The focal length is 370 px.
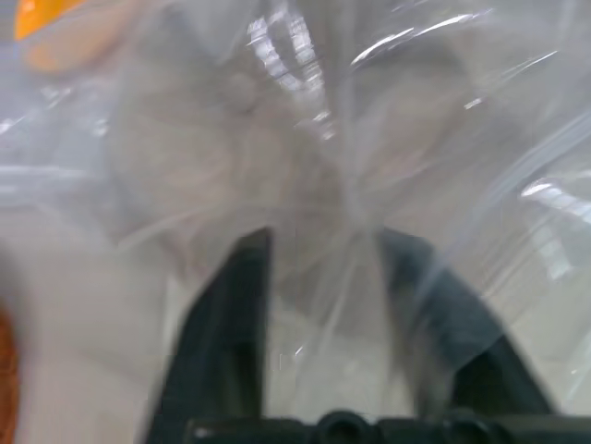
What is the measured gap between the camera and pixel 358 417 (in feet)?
0.19

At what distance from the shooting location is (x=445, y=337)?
0.219 feet

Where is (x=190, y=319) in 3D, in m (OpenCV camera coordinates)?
(-0.020, 0.018, 0.069)

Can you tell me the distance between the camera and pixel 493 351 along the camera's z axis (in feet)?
0.21

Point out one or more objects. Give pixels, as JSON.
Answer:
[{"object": "cap", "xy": [232, 139]}]

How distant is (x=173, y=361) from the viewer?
2.51 inches

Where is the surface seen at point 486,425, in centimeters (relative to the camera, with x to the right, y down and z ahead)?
(2.7, 2.9, 5.1)

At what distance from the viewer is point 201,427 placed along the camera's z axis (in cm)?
5.5

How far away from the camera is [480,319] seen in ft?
0.22

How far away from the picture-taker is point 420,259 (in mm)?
81

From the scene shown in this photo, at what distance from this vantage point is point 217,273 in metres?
0.08
